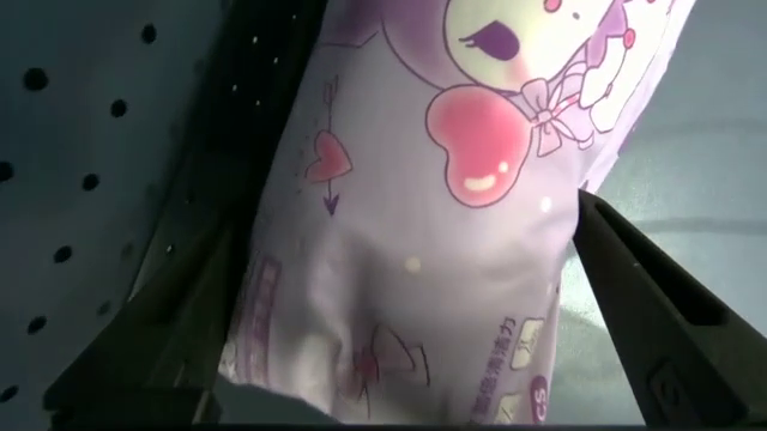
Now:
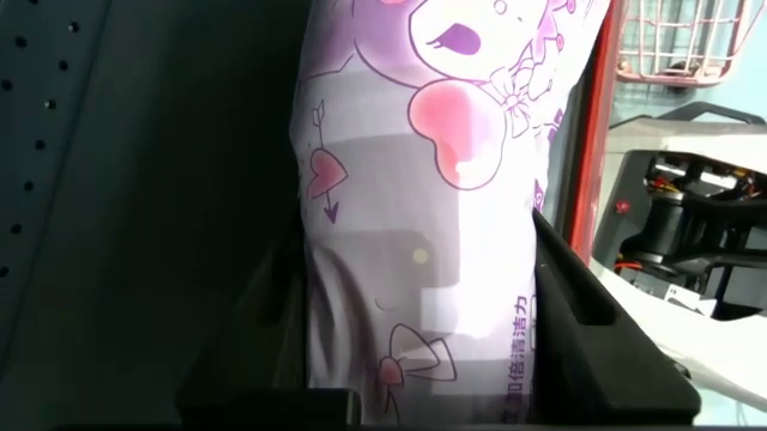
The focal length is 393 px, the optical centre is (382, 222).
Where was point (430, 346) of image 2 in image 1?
moved
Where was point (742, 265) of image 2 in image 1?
out of view
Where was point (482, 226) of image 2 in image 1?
moved
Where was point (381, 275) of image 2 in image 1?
moved
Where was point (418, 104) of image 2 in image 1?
moved
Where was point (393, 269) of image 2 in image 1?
moved
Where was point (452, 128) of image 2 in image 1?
moved
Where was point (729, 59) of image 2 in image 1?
out of view
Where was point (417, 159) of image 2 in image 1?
moved
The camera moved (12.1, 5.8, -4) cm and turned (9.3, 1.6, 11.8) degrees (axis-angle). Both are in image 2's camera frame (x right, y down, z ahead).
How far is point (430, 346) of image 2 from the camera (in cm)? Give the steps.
In image 1: it moved, so can't triangulate
Depth ≈ 9.5 cm
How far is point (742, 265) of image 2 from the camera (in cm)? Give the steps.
In image 1: out of view, so can't triangulate
Depth ≈ 80.9 cm
